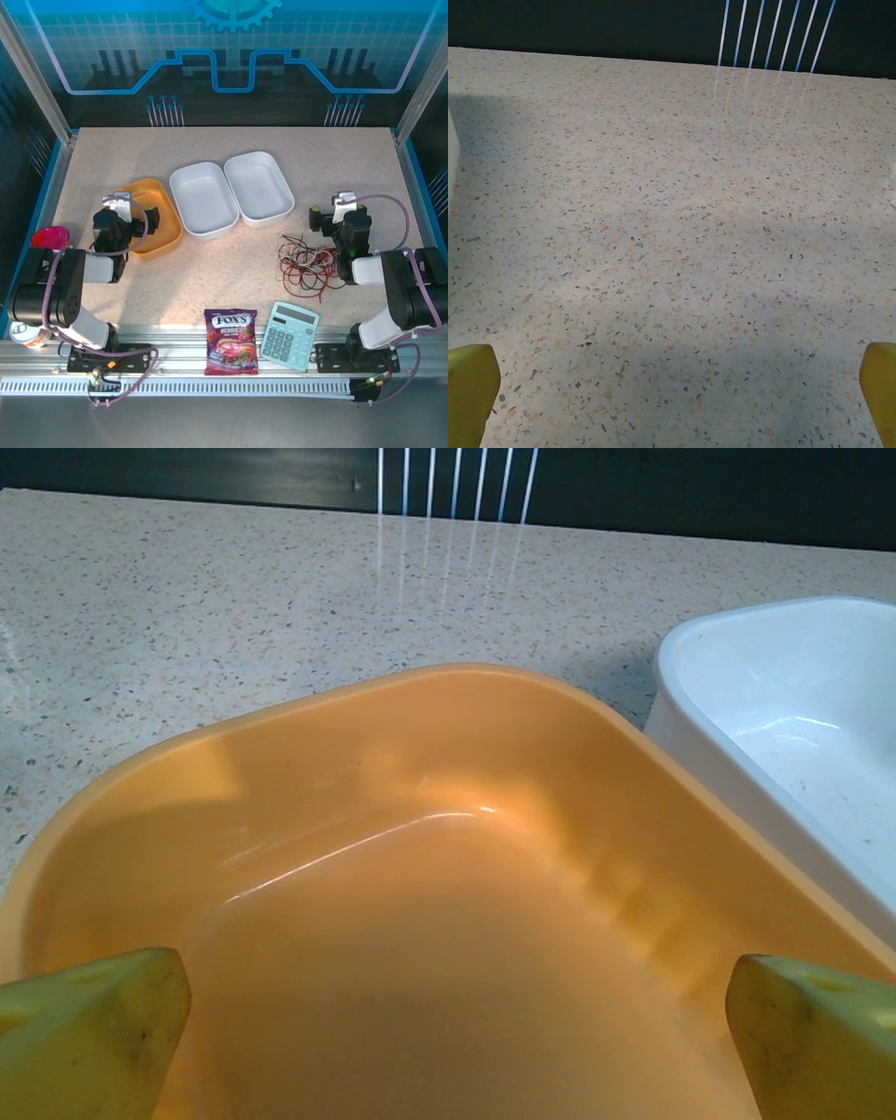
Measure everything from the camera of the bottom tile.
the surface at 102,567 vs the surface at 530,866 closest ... The surface at 530,866.
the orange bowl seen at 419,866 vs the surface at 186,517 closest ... The orange bowl seen at 419,866.
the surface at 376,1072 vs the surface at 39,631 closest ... The surface at 376,1072.
